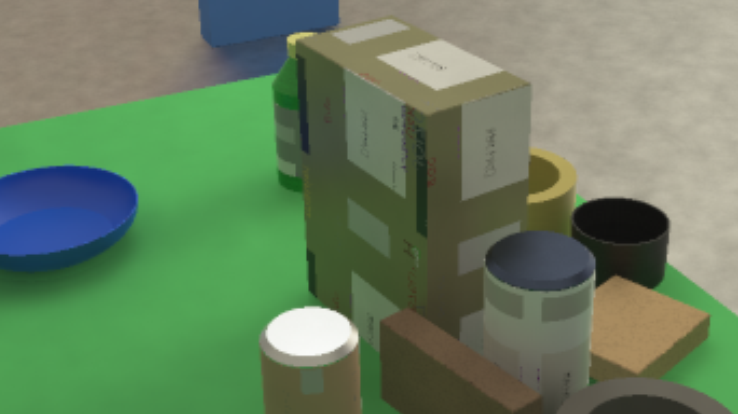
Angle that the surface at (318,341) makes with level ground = 1°
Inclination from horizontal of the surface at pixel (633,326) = 0°
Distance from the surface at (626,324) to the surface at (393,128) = 23 cm
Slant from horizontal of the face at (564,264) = 0°
